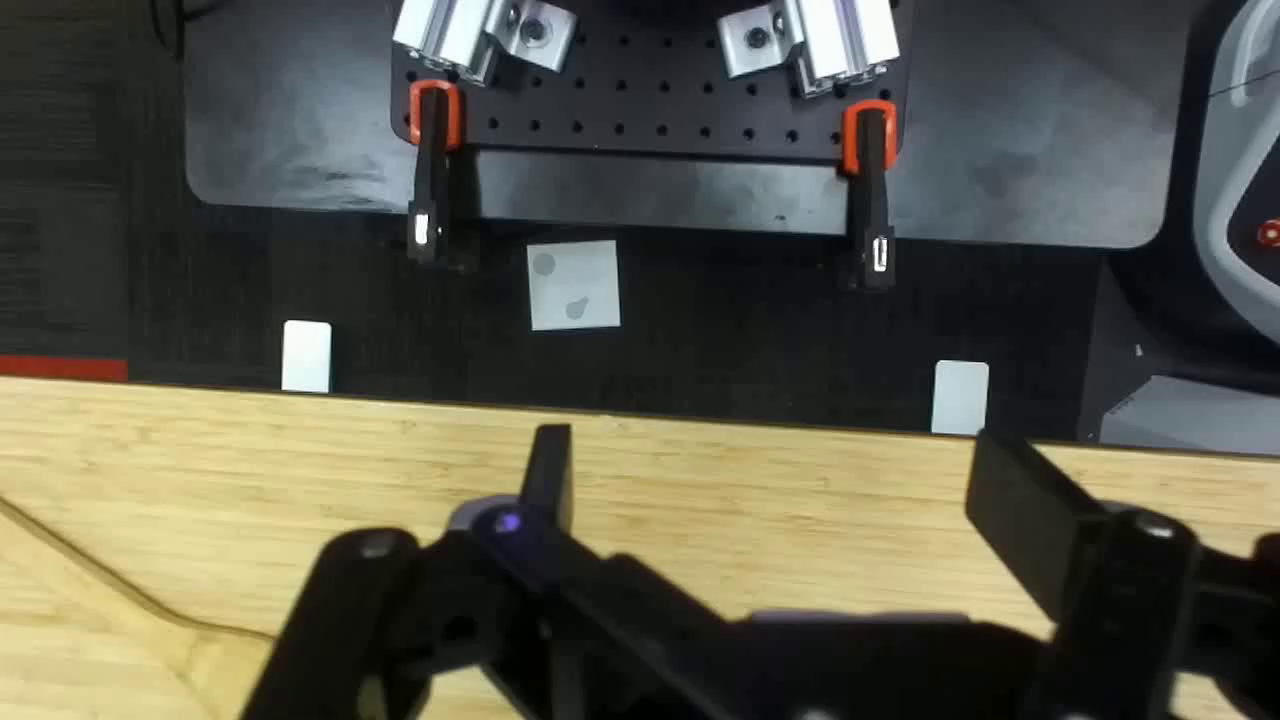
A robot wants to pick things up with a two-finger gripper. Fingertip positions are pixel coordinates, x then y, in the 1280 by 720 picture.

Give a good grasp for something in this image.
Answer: [[409, 173], [470, 176]]

